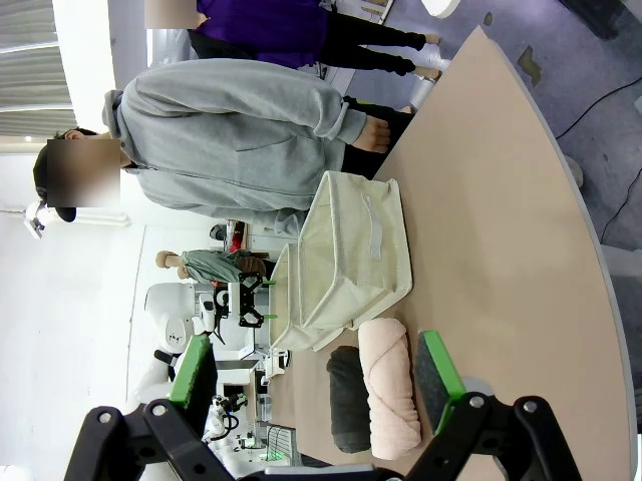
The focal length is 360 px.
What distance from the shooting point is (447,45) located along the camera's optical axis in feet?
5.609

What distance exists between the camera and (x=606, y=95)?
845 millimetres

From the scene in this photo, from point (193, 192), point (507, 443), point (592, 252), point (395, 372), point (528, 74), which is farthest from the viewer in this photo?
point (528, 74)

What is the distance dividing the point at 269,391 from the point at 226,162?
8.627 ft

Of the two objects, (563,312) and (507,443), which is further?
(563,312)

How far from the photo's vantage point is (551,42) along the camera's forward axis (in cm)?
103.3

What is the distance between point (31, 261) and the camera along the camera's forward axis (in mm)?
3776

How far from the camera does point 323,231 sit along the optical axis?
31.81 inches

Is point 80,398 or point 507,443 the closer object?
point 507,443

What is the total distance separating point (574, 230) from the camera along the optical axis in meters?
0.285

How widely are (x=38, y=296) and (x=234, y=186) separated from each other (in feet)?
14.877

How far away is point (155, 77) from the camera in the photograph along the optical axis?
65.6cm

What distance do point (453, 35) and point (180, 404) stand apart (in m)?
2.097

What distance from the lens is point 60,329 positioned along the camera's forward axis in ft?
11.945

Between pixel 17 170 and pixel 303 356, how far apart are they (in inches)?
177.24

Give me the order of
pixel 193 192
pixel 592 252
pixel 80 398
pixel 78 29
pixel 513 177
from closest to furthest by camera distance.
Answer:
pixel 592 252 → pixel 513 177 → pixel 193 192 → pixel 78 29 → pixel 80 398

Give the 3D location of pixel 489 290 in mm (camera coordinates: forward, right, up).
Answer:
(398, 197, -50)

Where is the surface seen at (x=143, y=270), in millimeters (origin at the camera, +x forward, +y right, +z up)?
(4550, -2434, -302)

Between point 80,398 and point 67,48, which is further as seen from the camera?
point 80,398

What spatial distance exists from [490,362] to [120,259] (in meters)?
5.027

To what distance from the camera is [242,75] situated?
26.19 inches

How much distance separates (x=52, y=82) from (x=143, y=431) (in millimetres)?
3803

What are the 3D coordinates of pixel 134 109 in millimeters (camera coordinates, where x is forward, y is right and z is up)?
(695, -417, 308)
